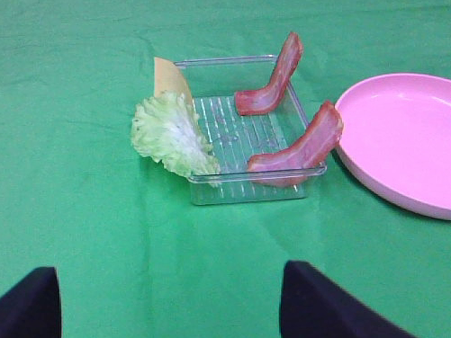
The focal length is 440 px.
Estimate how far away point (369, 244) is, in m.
0.419
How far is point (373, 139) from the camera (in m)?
0.504
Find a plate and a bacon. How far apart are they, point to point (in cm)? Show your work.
Plate: pixel (398, 144), depth: about 50.0 cm
Bacon: pixel (260, 101), depth: about 54.6 cm
Offset across the image: about 15.4 cm
Depth offset = 54.6 - 50.0 = 4.6 cm
Total distance = sqrt(offset across the image^2 + depth offset^2) = sqrt(15.4^2 + 4.6^2) = 16.1 cm
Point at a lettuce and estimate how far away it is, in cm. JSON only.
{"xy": [166, 134], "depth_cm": 43.6}
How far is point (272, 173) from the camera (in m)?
0.421
